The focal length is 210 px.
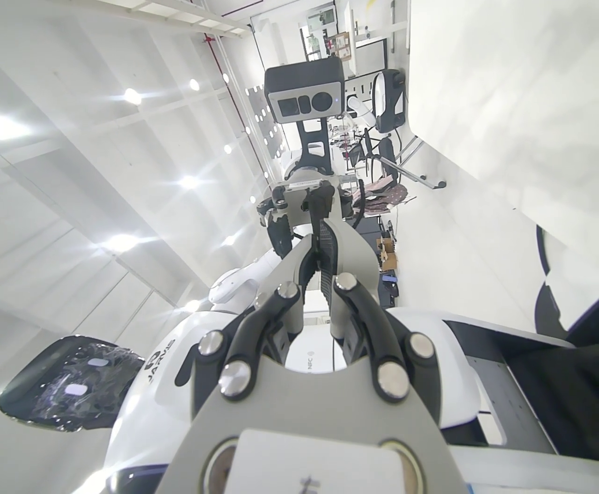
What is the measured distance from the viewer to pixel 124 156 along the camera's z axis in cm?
381.7

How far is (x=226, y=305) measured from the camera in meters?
0.545

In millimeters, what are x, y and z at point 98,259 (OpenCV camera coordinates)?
(-3583, 470, 3408)

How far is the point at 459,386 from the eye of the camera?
0.950 ft

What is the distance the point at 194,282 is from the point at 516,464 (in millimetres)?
5530

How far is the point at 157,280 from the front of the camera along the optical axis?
4.167m

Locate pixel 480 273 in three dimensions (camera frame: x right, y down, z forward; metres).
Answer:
(1.175, 0.309, 1.502)

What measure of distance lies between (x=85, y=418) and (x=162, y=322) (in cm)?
481.9

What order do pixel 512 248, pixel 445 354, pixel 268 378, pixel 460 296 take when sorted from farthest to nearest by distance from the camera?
pixel 460 296 → pixel 512 248 → pixel 445 354 → pixel 268 378

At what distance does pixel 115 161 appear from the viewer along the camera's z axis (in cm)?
368.3

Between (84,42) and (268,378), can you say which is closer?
(268,378)

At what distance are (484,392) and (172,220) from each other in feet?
17.550

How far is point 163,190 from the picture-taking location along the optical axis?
435.0 centimetres

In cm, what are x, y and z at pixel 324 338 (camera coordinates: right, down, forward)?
(1.2, 19.7, 38.0)

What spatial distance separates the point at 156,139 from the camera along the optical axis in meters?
4.317

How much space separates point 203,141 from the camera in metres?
5.315

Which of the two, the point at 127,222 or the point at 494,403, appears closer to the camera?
the point at 494,403

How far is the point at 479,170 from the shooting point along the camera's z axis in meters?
0.299

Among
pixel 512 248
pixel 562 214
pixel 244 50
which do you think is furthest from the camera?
pixel 244 50

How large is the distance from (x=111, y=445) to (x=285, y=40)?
7316 mm

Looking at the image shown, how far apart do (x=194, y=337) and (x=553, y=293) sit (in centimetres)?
90.9

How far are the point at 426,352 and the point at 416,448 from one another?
0.94 inches

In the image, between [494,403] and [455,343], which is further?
[494,403]
